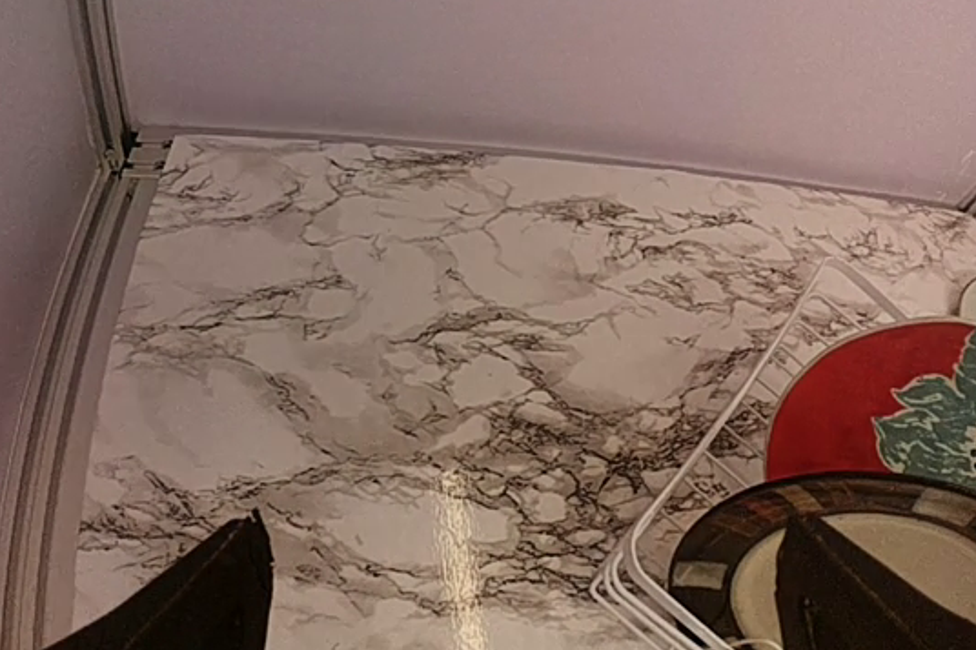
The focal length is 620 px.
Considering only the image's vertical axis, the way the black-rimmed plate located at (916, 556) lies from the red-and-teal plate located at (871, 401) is down.
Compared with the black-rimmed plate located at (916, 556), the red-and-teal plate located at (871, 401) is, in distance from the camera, farther.
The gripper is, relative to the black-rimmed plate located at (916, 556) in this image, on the left.
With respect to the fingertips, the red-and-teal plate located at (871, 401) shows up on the right side of the frame.
